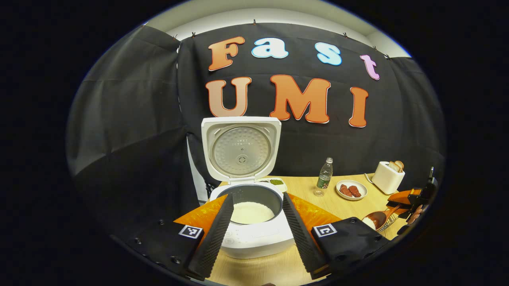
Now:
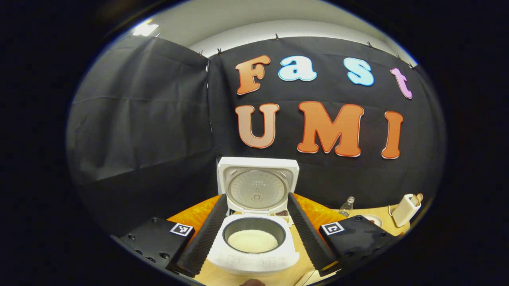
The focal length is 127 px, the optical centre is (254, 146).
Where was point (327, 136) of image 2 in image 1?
[297, 105]
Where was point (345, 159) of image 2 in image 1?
[315, 126]
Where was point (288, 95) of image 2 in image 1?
[260, 70]
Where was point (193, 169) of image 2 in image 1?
[165, 149]
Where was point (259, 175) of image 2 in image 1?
[243, 132]
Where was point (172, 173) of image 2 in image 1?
[145, 155]
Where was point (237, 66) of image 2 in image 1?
[210, 46]
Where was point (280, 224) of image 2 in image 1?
[271, 188]
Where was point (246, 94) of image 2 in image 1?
[218, 70]
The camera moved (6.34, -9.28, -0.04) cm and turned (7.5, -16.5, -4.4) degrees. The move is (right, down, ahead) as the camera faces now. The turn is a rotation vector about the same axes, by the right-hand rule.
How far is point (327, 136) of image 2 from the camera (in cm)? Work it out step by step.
Match in image 1: (297, 105)
Lens distortion: too large to triangulate
Estimated depth ~ 58.4 cm
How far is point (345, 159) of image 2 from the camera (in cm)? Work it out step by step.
Match in image 1: (315, 126)
Lens distortion: too large to triangulate
Estimated depth ~ 55.1 cm
